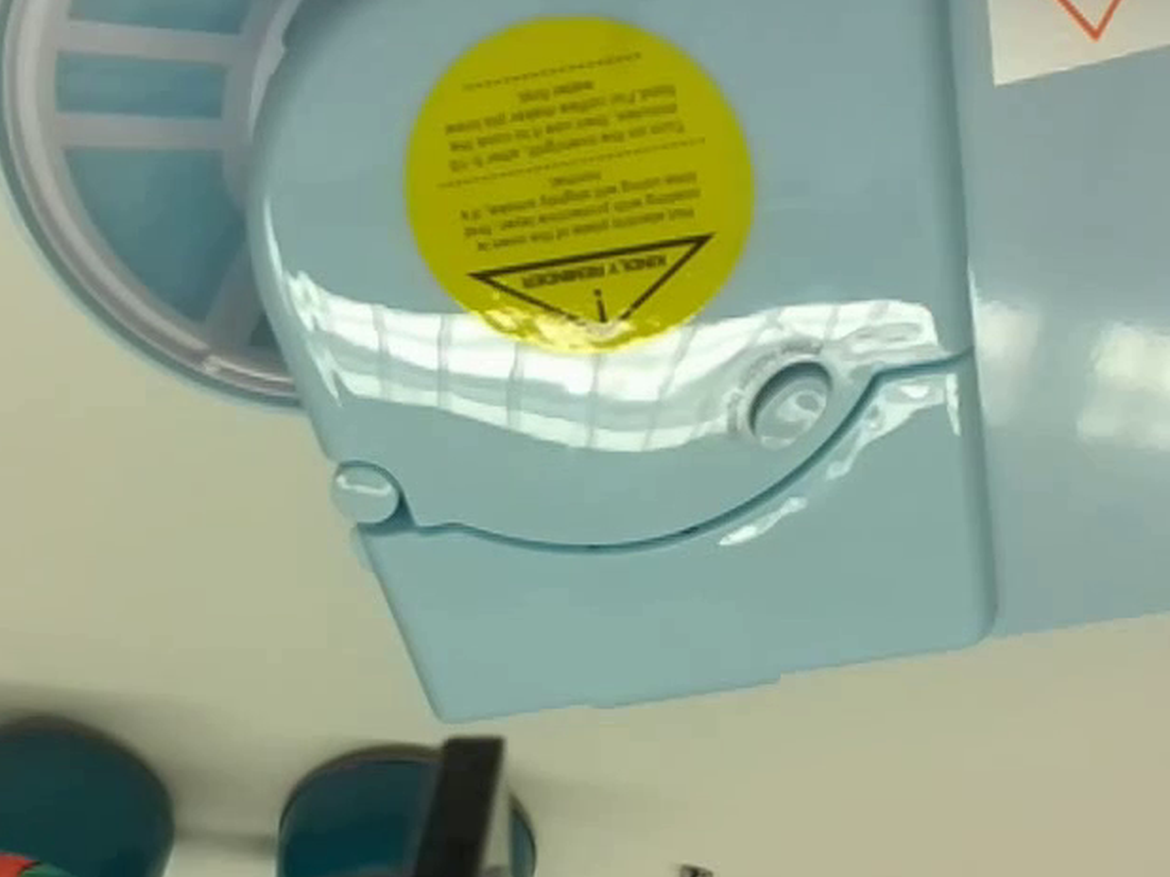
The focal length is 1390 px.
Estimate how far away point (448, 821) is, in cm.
13.6
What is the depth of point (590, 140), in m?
0.250
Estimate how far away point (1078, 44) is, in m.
0.243
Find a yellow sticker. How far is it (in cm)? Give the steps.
Position in the image: (577, 155)
Endpoints: (407, 185), (753, 185)
Apparent size = 753 - 407 = 346 px
Real size ≈ 6.4 cm
Depth = focal length * real size / apparent size = 1390 * 6.4 / 346 = 25.7 cm
